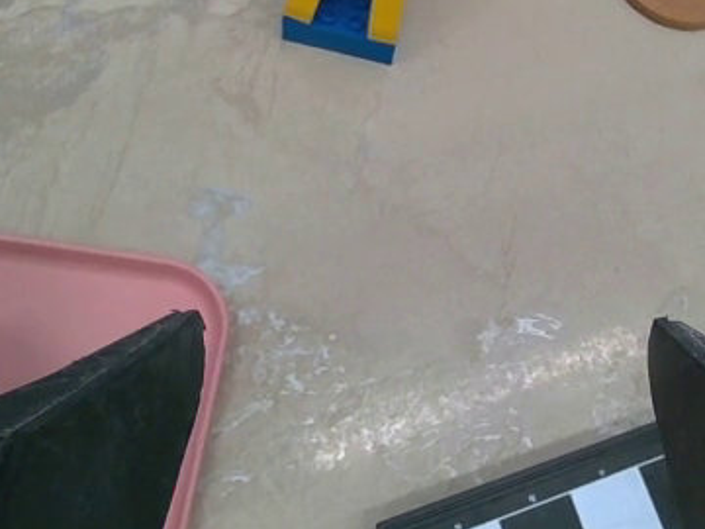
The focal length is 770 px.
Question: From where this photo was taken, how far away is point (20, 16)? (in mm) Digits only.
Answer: 429

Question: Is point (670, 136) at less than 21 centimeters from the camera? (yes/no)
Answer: no

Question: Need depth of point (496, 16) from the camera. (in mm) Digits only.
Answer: 452

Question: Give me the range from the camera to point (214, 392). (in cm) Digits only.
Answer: 36.3

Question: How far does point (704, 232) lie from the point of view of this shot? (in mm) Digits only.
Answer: 412

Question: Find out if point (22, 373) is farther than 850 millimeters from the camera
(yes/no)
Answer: no

